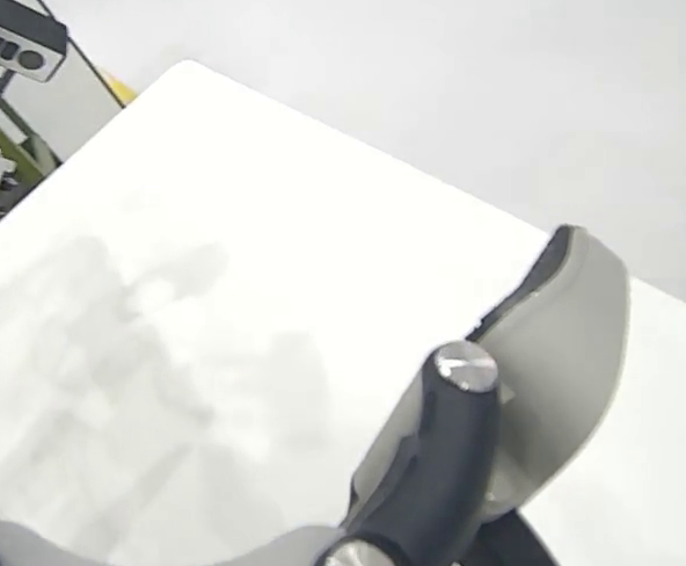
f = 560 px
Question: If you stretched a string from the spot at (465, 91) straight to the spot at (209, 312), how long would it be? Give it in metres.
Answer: 1.163 meters

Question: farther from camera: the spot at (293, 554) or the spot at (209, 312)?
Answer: the spot at (209, 312)

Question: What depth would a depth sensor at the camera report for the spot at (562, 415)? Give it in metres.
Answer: 0.091 meters

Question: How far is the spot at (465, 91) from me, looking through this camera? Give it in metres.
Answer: 1.408 meters

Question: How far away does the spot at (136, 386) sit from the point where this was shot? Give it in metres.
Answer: 0.427 meters

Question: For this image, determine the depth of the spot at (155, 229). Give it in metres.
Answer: 0.529 meters

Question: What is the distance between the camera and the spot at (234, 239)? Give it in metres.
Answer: 0.474 meters

